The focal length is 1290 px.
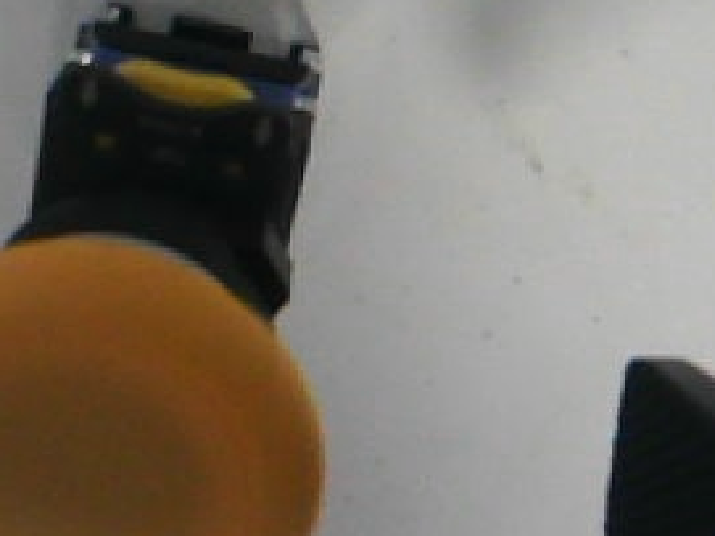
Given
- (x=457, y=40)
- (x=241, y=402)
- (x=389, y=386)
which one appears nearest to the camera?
(x=241, y=402)

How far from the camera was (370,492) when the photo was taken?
0.202m

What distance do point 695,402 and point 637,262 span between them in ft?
0.276

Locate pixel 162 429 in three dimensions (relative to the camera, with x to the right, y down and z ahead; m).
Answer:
(-0.015, 0.013, 0.103)

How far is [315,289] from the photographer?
189 mm

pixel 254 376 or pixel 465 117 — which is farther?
pixel 465 117

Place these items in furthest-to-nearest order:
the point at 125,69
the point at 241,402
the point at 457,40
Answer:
the point at 457,40
the point at 125,69
the point at 241,402

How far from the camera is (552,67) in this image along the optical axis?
0.175 m

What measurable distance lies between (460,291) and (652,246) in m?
0.027

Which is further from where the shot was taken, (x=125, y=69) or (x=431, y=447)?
(x=431, y=447)

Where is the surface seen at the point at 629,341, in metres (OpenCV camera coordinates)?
(0.038, 0.010, 0.191)

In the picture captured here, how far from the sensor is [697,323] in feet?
0.623

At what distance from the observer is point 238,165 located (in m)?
0.134

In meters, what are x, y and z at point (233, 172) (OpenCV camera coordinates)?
(-0.013, -0.010, 0.134)

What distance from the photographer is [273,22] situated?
17.3cm

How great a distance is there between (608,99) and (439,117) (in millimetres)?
23

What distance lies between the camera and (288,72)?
0.150 metres

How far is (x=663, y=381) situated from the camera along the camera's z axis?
109mm

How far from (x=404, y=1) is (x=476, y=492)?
0.076 meters

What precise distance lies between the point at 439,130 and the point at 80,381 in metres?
0.089

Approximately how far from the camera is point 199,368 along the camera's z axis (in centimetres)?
10.2

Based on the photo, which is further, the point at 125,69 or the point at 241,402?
the point at 125,69

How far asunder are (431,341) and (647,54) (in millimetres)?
51
